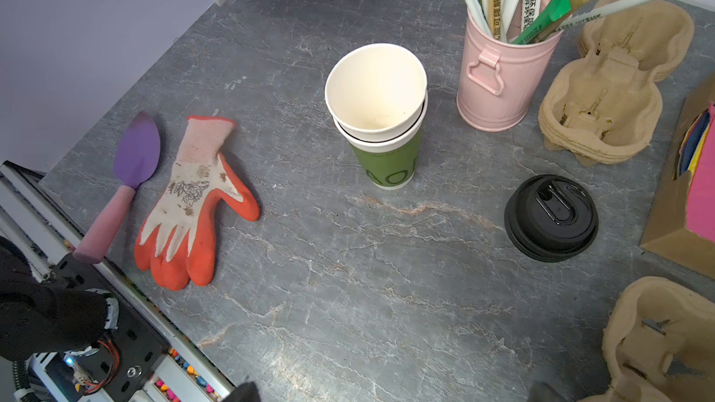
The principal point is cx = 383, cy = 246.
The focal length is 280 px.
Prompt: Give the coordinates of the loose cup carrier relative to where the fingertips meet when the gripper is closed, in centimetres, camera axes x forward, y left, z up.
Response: 18.1, -27.7, -6.4

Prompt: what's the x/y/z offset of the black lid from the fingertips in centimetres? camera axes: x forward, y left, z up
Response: 19.4, -16.2, 7.2

